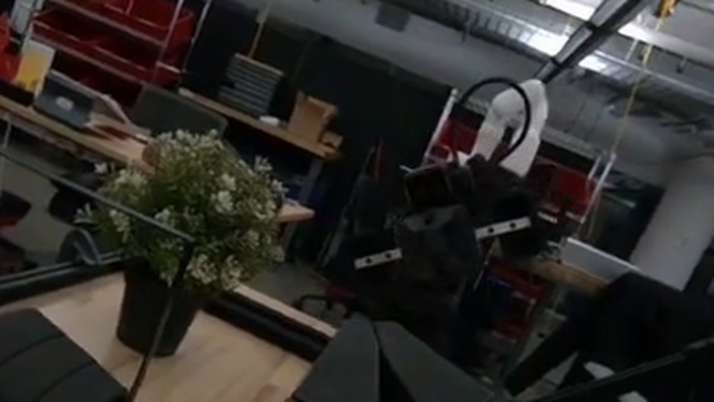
Of the two, point column 182, row 59 and point column 196, row 351, the farther is point column 182, row 59.
Measured from the camera, point column 336, row 8 sits behind point column 105, row 289 by 4.71 metres.
In the depth comparison of point column 625, row 351 and point column 648, row 222, the closer one is point column 625, row 351.
Measured in 3D, the distance from point column 625, row 351 to point column 336, row 8 is 4.06 metres.
Point column 264, row 101 lies at roughly 5.21 metres from the camera.
